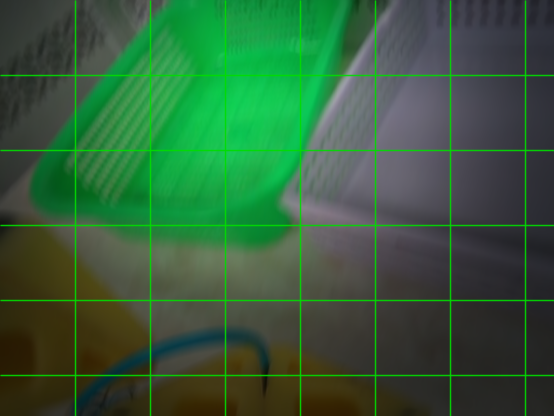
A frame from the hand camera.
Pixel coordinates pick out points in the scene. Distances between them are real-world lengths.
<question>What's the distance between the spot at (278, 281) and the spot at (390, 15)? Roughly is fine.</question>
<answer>27 cm</answer>
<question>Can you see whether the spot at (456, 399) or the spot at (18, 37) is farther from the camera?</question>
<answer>The spot at (18, 37)</answer>
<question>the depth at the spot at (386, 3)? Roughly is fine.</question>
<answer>50 cm</answer>
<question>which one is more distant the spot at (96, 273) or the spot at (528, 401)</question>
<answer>The spot at (96, 273)</answer>
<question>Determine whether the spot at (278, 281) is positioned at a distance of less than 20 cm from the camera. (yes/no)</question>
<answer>No</answer>
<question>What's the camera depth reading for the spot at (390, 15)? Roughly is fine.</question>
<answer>40 cm</answer>
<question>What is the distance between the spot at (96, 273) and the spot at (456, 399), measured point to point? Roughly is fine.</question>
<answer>34 cm</answer>
